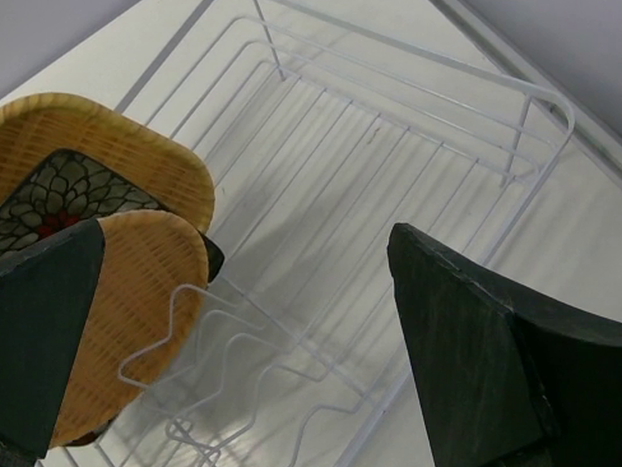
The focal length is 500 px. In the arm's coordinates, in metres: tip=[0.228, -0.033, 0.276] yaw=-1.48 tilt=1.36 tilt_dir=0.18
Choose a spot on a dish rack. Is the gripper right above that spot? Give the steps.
Dish rack: at (334, 130)
Where the gripper would land: (399, 347)
Gap right in the picture ≈ -0.036 m
Gap up in the picture ≈ 0.192 m
Picture right, in the arm's axes = (cos(yaw), sin(yaw)) = (cos(-1.48), sin(-1.48)) = (0.091, -0.996)
Picture up, in the arm's axes = (-sin(yaw), cos(yaw)) = (0.996, 0.091)
Move = gap right × picture right + gap up × picture up = -0.036 × (0.091, -0.996) + 0.192 × (0.996, 0.091) = (0.188, 0.053) m
New position = tip + move = (0.228, -0.033) + (0.188, 0.053) = (0.416, 0.020) m
Length of the move = √(0.188² + 0.053²) = 0.195 m
Lined up (within 0.02 m)? 0.195 ≥ 0.02, so no
